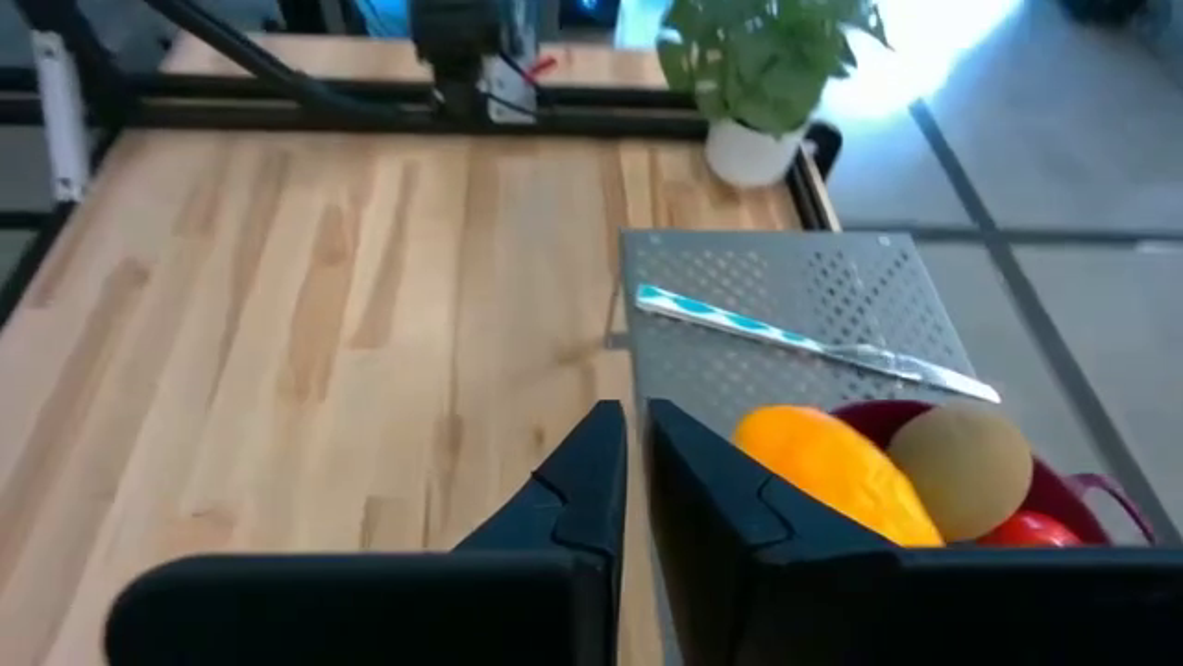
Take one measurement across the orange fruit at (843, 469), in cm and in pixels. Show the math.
Real span ≈ 7.6 cm
Edge pixels: (752, 412), (935, 527)
Apparent span = √((935 - 752)² + (527 - 412)²) = 216 px
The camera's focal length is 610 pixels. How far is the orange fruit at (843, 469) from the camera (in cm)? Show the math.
Distance = focal length × real span / apparent span = 610 × 7.6 / 216 = 21.5 cm
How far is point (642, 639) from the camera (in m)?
0.401
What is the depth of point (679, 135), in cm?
69.3
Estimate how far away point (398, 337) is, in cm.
52.1
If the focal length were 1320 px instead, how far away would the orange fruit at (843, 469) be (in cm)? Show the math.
Distance = focal length × real span / apparent span = 1320 × 7.6 / 216 = 46.4 cm
